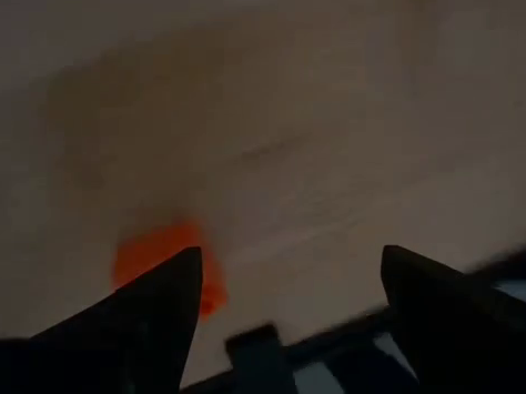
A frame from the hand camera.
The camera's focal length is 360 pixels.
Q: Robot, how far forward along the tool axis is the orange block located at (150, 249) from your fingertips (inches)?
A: ~1.4 inches
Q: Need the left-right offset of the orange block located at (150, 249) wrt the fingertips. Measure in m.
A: left: 0.056 metres
